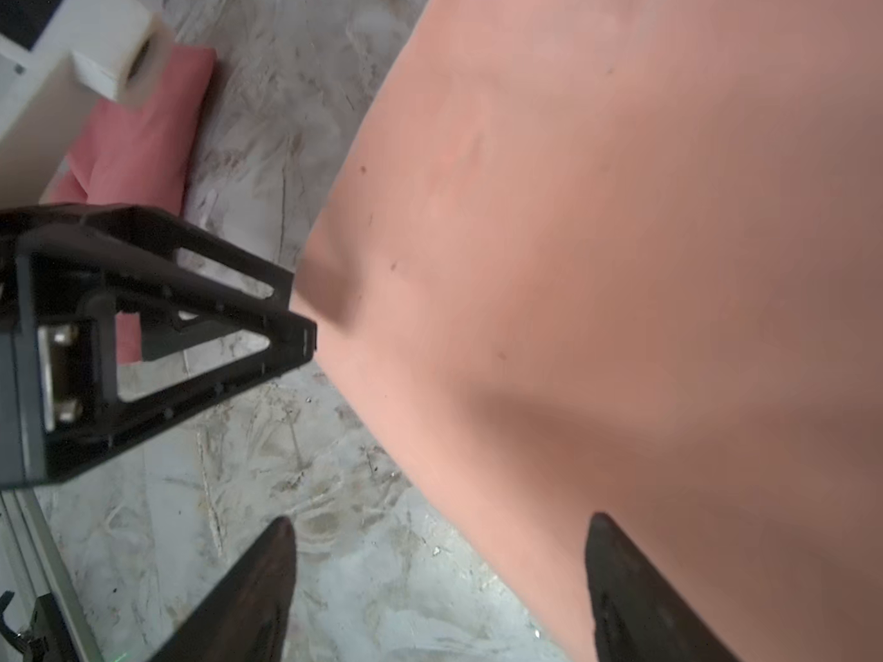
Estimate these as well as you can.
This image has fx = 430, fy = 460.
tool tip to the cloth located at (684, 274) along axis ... 5 centimetres
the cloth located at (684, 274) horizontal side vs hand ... Right
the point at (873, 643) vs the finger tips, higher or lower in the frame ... Lower
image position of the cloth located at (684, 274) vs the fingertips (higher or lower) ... Higher
